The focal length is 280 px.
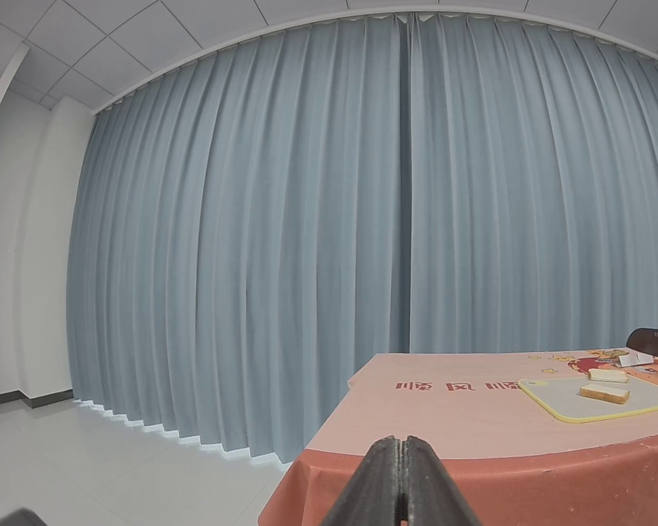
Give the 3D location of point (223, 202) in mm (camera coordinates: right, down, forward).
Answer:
(-616, -358, 1588)

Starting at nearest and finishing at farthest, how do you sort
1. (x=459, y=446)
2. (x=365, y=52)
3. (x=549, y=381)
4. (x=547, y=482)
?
(x=547, y=482)
(x=459, y=446)
(x=549, y=381)
(x=365, y=52)

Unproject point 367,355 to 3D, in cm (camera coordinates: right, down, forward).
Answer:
(17.4, 43.6, 123.0)

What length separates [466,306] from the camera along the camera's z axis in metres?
1.13

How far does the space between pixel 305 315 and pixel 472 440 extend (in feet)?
3.85

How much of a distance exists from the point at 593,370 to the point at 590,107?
1.69 metres

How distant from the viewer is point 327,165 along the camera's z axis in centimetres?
142.8

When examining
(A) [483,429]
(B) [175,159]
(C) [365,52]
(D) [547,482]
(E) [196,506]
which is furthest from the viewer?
(B) [175,159]

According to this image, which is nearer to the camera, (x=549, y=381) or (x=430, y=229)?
(x=549, y=381)

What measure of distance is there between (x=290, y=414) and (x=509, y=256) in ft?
4.58

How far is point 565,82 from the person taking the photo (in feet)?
3.67

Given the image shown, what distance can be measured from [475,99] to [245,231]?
1459mm

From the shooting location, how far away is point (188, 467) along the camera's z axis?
48.06 inches

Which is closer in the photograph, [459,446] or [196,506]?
[459,446]

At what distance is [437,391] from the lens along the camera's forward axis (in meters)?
0.40

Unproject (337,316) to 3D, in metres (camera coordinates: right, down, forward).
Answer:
(0.038, 0.257, 1.316)

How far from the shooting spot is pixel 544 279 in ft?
3.41

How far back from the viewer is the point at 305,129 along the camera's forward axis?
1528 mm

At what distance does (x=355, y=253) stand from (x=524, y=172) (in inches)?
37.60

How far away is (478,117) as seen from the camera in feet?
4.10

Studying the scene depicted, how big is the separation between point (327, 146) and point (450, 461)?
4.926 feet

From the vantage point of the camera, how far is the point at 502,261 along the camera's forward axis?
112.0 centimetres
